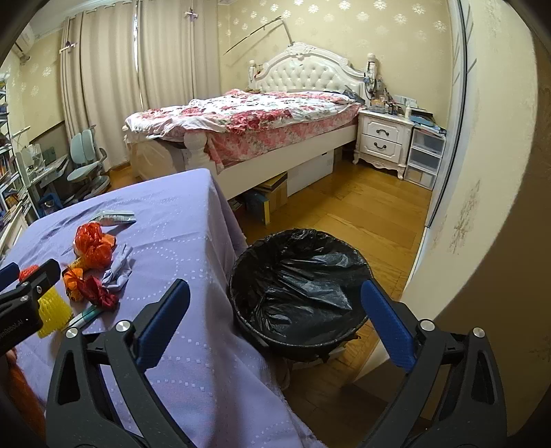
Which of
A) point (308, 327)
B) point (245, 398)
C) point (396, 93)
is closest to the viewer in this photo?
point (245, 398)

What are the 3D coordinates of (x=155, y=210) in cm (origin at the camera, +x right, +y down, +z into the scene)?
(-21.8, -2.1, 34.0)

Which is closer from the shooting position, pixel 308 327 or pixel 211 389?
pixel 211 389

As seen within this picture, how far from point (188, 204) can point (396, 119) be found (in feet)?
6.051

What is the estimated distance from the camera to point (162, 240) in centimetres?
27.6

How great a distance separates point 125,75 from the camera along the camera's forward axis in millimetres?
1738

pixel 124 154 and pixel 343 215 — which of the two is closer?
pixel 343 215

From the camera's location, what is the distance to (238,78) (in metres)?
2.903

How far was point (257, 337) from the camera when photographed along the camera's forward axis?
296 mm

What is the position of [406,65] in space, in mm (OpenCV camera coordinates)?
(1314, -1590, 1394)

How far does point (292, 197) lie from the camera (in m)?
1.479

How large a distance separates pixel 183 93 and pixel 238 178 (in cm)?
257.4

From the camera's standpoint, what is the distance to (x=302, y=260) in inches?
18.16

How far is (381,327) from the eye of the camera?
8.2 centimetres

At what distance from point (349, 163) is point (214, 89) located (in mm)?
2519

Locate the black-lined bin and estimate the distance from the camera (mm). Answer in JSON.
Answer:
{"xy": [300, 293], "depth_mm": 421}

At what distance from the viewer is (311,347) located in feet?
0.872

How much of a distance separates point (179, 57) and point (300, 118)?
257.8 cm
